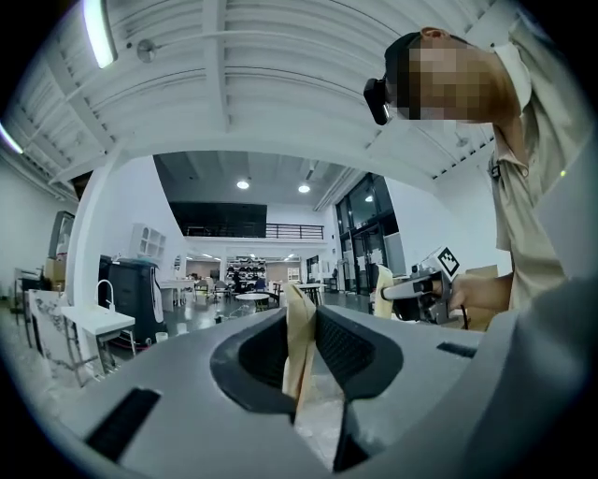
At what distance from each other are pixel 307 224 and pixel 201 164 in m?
6.480

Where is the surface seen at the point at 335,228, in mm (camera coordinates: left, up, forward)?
(-1878, 486, 7096)

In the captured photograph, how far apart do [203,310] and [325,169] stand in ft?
21.716

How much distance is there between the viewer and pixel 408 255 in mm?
3037

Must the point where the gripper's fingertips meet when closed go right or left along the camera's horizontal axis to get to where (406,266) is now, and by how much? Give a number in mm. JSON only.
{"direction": "right", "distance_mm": 2748}

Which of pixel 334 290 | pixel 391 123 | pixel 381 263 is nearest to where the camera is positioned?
pixel 391 123

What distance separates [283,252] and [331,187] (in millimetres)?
4112

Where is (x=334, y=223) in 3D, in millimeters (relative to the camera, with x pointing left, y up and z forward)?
(-1845, 781, 7149)

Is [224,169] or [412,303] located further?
[224,169]

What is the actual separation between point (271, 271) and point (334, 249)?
3675 millimetres

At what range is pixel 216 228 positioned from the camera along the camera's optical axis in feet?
23.355

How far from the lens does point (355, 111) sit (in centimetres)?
120.4

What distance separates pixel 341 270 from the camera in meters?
6.524

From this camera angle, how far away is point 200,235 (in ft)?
22.456

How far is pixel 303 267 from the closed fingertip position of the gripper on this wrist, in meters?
8.143

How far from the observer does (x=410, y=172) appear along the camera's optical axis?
6.426ft

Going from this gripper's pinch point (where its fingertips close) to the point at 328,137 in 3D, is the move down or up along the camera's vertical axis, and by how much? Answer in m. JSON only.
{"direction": "up", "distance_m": 1.300}

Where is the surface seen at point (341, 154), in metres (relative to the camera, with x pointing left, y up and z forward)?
(-0.531, 1.051, 1.590)

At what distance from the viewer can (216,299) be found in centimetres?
480.0

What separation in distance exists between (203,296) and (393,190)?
7.907 m

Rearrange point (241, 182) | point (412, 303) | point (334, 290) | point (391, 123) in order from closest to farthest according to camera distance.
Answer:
point (412, 303) < point (391, 123) < point (241, 182) < point (334, 290)

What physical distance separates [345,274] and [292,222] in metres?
3.944

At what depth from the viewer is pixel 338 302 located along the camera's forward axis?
4.327 m

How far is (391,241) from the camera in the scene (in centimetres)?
406.2

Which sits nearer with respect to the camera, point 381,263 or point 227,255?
point 381,263

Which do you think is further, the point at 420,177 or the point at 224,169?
the point at 224,169

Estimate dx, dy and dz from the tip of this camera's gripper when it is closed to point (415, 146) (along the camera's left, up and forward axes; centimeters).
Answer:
(-175.4, 144.9, 144.5)
